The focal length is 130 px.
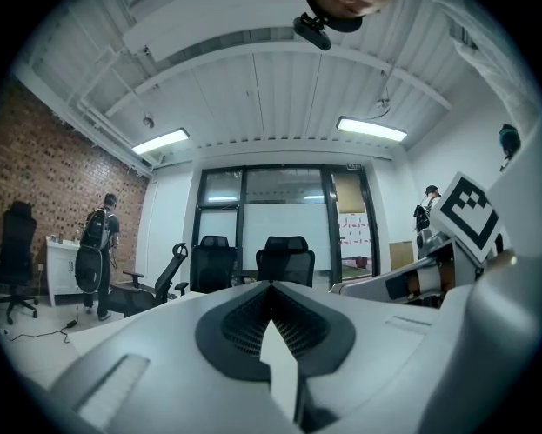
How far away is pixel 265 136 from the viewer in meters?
2.160

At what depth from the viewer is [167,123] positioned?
62.09 inches

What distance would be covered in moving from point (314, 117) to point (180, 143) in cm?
250.2

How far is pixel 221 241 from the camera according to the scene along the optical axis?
59.16 inches

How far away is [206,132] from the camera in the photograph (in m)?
1.944

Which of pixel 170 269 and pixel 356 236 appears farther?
pixel 356 236

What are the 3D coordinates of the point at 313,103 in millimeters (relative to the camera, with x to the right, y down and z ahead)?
(603, -1601, 1450)

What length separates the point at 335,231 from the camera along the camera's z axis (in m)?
2.194

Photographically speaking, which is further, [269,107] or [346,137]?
[346,137]

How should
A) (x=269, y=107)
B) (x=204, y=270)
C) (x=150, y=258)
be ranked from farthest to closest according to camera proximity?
(x=150, y=258) → (x=269, y=107) → (x=204, y=270)

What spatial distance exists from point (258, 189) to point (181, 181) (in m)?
1.592

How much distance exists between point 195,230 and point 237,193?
108.2cm

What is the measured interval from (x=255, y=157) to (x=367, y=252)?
277.8cm

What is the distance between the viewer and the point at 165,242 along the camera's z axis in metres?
2.022

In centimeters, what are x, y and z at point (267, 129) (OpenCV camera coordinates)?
(-5.5, -149.3, 197.9)

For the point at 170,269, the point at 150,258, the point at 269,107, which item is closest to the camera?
the point at 170,269

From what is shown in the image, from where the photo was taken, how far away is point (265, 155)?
2306 millimetres

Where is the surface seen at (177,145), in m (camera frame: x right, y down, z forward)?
(-1.913, -1.459, 2.135)

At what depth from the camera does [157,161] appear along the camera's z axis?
7.212 ft

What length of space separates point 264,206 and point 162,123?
2.360 m

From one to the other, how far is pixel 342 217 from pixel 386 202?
90.0cm

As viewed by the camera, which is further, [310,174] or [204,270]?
[310,174]

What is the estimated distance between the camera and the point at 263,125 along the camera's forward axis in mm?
1903
